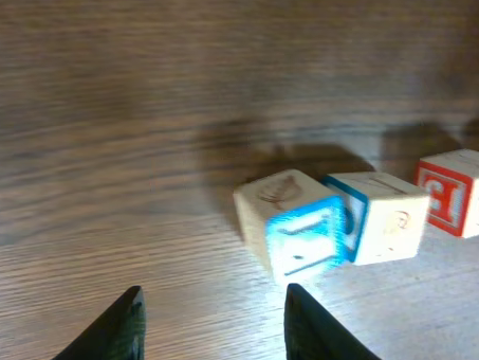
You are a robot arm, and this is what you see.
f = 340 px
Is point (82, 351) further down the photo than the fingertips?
Yes.

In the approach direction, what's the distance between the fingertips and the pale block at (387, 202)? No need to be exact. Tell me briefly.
41mm more.

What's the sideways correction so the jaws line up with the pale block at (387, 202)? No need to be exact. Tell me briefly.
Just about 65mm right.

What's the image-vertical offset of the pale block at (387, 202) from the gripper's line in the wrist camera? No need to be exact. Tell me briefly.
Move 9mm up.

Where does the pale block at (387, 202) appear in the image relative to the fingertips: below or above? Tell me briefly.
The pale block at (387, 202) appears above the fingertips in the image.

